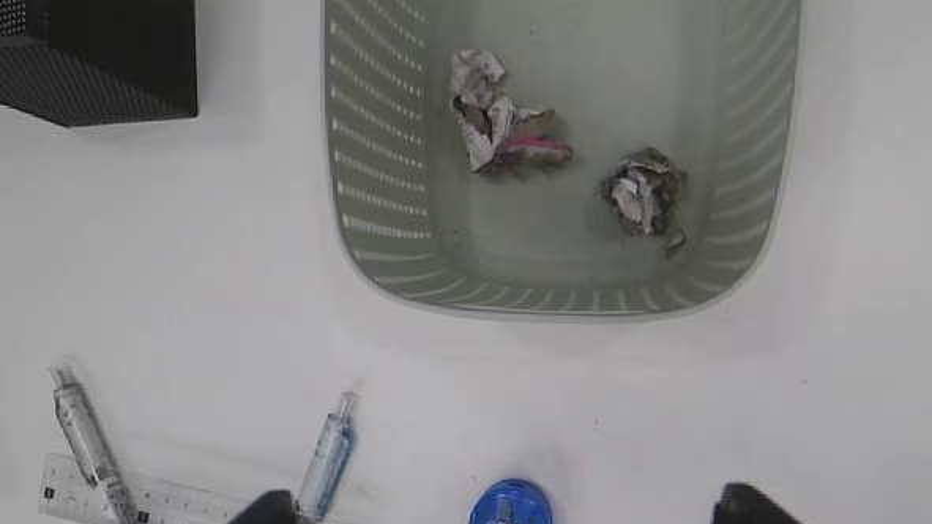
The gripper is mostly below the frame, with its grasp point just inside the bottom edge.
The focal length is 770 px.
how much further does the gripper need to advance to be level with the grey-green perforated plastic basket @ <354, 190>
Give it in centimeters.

18.4cm from the fingertips.

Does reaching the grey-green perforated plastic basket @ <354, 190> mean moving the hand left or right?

From what I can see, left.

